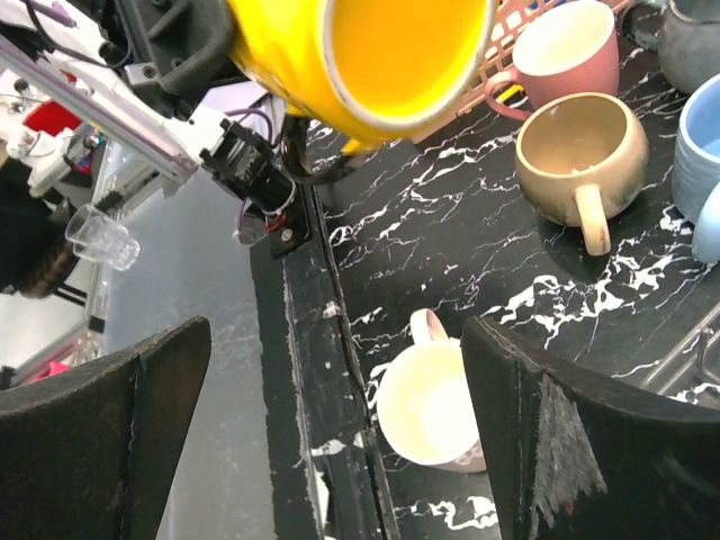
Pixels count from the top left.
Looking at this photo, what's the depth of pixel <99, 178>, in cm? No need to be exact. It's about 113 cm away.
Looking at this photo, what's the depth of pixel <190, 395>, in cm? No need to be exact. 13 cm from the camera.
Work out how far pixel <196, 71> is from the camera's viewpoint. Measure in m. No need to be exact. 0.19 m or so.
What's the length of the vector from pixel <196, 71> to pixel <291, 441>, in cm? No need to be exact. Close to 39 cm.
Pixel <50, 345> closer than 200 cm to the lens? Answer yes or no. Yes
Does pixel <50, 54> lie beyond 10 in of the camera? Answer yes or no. Yes
